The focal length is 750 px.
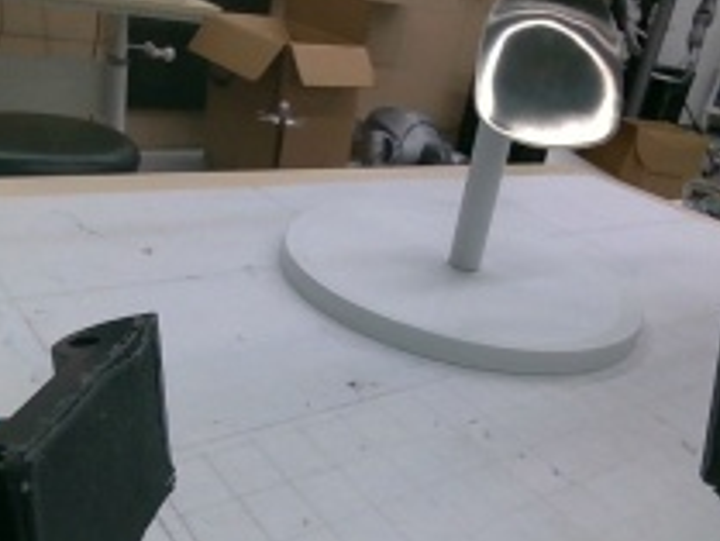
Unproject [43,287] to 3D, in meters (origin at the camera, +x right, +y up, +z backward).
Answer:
(-0.147, -0.008, -0.347)

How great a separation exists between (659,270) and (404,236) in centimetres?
19.8

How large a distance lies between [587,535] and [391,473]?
0.232 ft

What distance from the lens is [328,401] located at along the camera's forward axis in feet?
0.986

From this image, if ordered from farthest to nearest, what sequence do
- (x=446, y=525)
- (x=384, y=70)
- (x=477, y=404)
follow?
(x=384, y=70) > (x=477, y=404) > (x=446, y=525)

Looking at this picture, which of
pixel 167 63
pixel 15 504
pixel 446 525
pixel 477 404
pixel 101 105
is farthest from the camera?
pixel 167 63

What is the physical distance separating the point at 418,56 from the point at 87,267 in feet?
10.238

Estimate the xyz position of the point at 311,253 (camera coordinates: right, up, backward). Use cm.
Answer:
(-2.6, 0.9, -41.0)

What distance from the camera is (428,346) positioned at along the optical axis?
0.348 metres

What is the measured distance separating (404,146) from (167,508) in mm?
2596

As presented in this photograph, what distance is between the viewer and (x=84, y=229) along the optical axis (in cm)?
42.0

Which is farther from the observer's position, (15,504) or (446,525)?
(446,525)

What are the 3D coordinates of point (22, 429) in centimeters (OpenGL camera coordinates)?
(-3.2, -1.5, -6.9)

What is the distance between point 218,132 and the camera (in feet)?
8.859

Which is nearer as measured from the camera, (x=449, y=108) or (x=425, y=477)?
(x=425, y=477)

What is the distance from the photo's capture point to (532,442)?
0.976 ft

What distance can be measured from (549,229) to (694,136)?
2.583m

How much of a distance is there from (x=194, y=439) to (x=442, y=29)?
3339mm

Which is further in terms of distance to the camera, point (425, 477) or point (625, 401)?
point (625, 401)

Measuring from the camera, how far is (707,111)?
4699 mm

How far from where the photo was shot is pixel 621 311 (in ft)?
1.362

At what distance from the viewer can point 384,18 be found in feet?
10.212

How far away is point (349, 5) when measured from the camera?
8.490 feet
